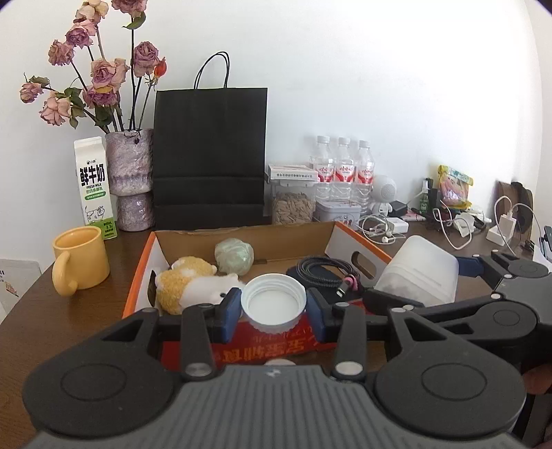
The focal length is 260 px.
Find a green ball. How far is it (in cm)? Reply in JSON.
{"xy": [234, 255], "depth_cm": 37.5}
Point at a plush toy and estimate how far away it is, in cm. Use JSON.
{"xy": [188, 283], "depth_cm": 28.4}
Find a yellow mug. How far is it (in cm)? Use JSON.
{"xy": [80, 259], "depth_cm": 30.9}
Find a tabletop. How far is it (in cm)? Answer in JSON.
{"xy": [69, 311], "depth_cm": 27.3}
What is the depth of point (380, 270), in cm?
34.4
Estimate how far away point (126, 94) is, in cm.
51.0
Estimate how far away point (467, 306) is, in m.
0.115
